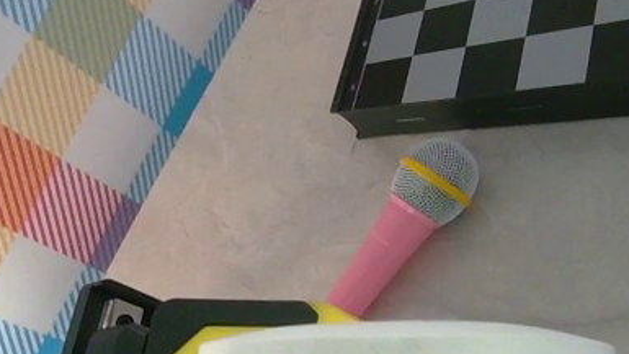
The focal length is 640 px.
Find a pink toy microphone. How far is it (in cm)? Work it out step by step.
Location: (437, 178)
Opposite edges: (336, 283), (467, 150)
Apparent span = sqrt((467 - 336)^2 + (283 - 150)^2) = 187 px
Physical span ≈ 12.1 cm
Distance = focal length * physical span / apparent span = 640 * 12.1 / 187 = 41.4 cm
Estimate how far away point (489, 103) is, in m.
0.41
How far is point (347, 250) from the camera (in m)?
0.47
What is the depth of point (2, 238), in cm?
63.6
